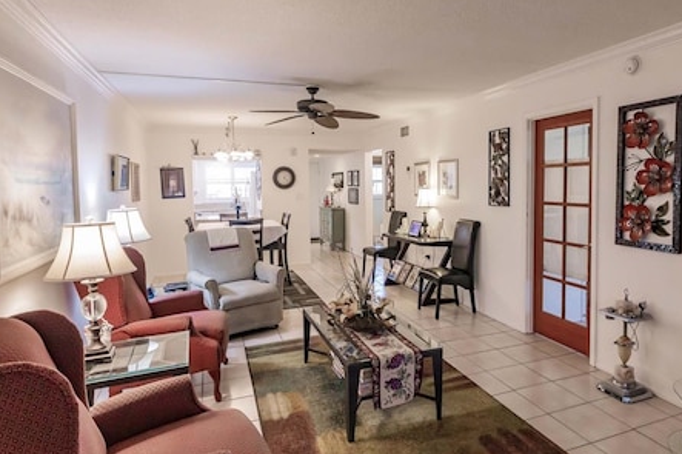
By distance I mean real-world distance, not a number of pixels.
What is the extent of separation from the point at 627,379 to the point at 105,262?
3.19 m

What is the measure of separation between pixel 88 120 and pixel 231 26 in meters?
1.75

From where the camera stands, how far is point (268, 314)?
4390 mm

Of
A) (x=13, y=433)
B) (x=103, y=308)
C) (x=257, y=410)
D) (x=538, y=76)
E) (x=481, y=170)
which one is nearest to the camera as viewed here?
(x=13, y=433)

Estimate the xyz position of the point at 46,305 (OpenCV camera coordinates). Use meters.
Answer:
(-1.57, 0.42, 2.68)

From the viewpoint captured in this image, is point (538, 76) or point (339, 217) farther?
point (339, 217)

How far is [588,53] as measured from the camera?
301cm

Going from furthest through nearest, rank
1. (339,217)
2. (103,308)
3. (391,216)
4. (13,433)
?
(339,217) → (391,216) → (103,308) → (13,433)

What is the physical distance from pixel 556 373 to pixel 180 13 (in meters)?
3.43

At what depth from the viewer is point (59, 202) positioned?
2.85 meters

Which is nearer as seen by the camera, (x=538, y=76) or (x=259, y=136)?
(x=538, y=76)

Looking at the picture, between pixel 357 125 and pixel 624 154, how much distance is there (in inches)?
187

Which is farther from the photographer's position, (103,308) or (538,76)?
(538,76)

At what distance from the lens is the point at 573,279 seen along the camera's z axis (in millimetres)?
3626

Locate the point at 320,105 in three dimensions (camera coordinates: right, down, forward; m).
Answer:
(-0.16, -1.07, 3.93)

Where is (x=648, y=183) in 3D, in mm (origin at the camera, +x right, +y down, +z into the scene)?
(2012, -280, 2707)

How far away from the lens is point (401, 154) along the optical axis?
259 inches

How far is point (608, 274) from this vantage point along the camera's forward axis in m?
3.12

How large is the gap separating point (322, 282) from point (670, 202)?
15.3 feet

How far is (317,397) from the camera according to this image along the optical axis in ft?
10.1

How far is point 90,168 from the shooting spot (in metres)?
3.68

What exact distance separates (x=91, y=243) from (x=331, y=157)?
815cm

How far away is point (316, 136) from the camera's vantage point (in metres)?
7.87
